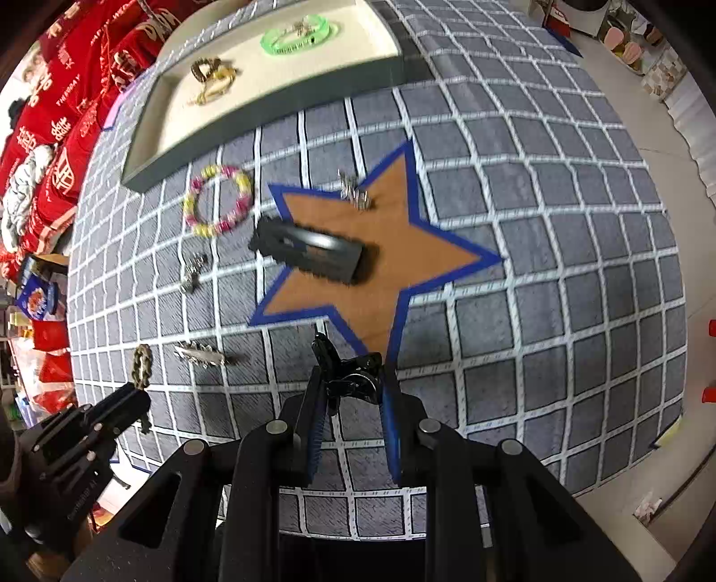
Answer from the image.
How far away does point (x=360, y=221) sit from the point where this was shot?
Looks like 16.7 cm.
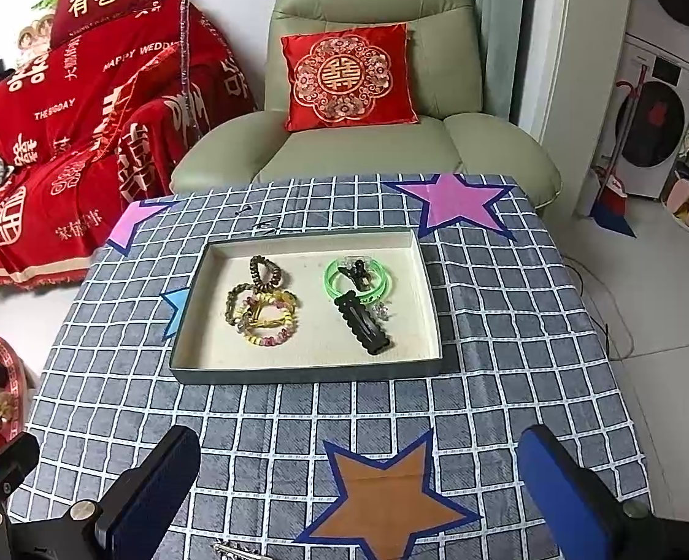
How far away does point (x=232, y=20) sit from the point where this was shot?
Looks like 139.7 cm.
